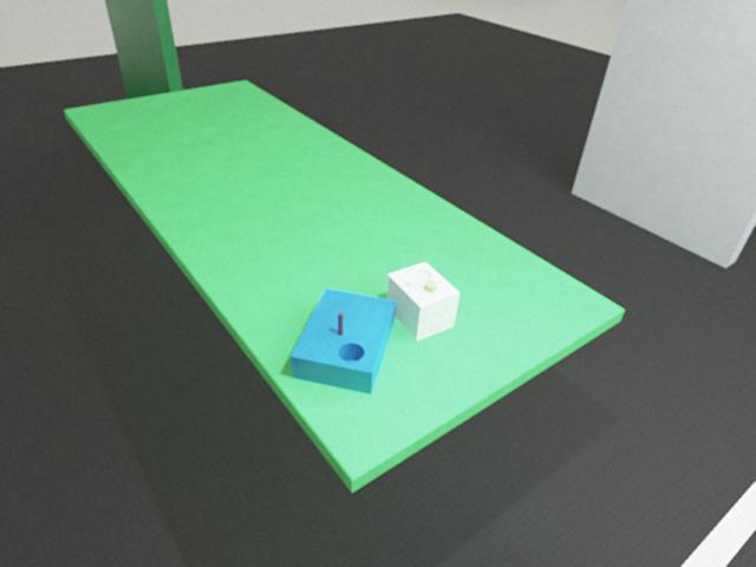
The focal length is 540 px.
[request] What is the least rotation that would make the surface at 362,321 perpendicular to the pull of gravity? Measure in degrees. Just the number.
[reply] 0
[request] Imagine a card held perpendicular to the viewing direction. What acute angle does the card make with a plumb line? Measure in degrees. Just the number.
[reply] 37
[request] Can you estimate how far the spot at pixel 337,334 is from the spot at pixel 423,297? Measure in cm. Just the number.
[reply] 15.4
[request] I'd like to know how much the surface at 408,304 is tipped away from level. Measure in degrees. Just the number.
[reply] 89
